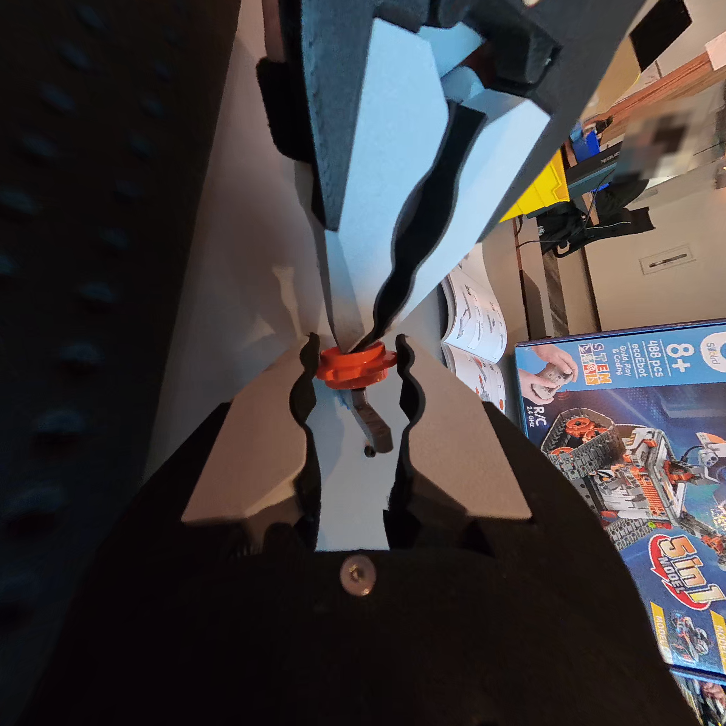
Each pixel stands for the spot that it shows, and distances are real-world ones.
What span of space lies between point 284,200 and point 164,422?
14.8 centimetres

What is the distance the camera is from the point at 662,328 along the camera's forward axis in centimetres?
33.1

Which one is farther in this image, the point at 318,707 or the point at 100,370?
the point at 100,370

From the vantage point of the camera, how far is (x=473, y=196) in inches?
3.78

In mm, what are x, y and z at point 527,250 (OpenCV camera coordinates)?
(325, -223, 603)

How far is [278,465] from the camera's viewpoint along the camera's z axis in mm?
73

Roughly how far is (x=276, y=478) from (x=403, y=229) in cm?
9.6

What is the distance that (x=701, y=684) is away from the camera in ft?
4.068

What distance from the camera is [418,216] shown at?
0.107m

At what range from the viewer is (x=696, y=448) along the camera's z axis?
0.299 metres

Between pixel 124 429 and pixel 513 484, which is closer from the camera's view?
pixel 513 484

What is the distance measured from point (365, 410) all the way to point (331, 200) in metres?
0.090

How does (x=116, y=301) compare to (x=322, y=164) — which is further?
(x=116, y=301)

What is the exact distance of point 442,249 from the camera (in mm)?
106

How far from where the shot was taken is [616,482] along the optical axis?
316mm

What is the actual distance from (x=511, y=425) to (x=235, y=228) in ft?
0.537

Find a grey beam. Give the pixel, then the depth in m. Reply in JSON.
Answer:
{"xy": [371, 422], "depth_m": 0.133}

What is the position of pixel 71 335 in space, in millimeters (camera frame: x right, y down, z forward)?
(-92, -9, 96)
